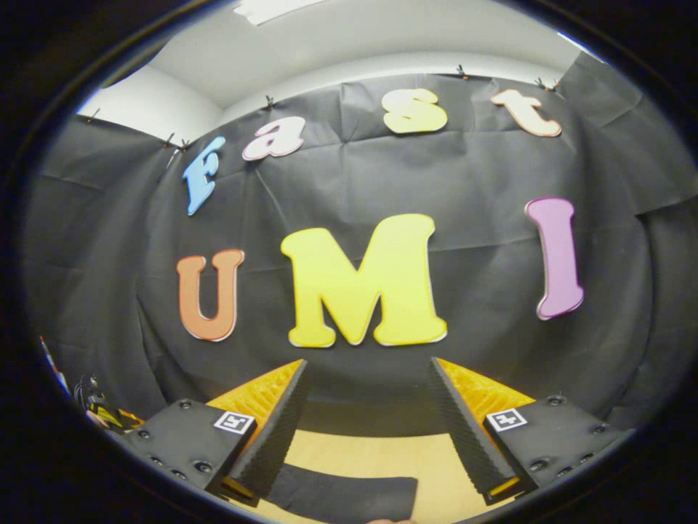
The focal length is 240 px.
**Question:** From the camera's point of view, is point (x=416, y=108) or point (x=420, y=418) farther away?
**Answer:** Point (x=416, y=108), I'd say.

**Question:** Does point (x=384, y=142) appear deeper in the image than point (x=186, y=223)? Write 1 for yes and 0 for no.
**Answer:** 0

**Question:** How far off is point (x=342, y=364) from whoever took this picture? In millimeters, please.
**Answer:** 472 mm.

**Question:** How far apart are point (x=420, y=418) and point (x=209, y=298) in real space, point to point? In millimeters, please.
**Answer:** It's about 676 mm.

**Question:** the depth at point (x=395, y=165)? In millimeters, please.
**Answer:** I'd estimate 544 mm.

